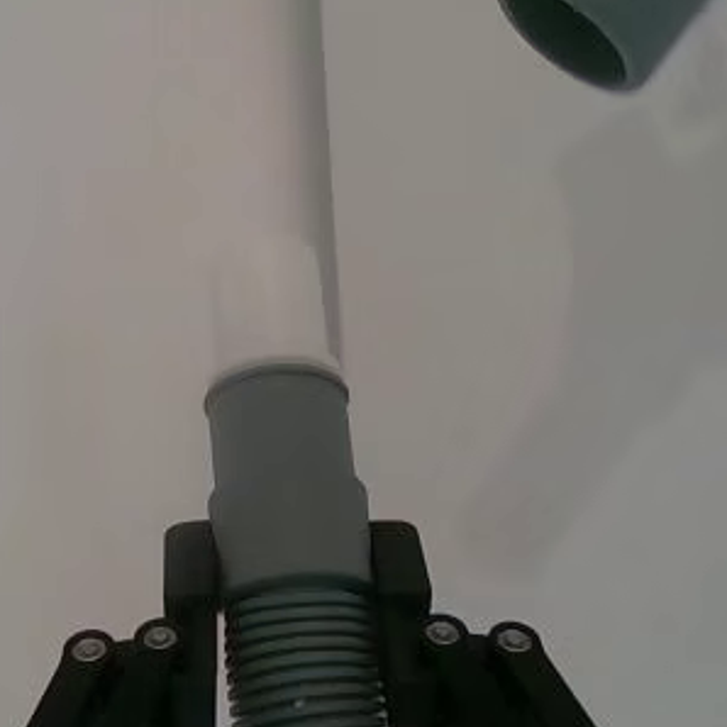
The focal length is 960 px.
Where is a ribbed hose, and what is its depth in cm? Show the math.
Pixel: (301, 642)
Endpoints: (230, 679), (376, 667)
Size in the image = sqrt((376 - 230)**2 + (679 - 667)**2) = 146 px
Real size ~ 2.3 cm
Distance from the camera = focal length * real size / size in the image = 960 * 2.3 / 146 = 15.1 cm
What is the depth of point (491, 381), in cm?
29.8
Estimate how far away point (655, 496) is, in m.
0.263
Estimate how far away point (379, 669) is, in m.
0.146
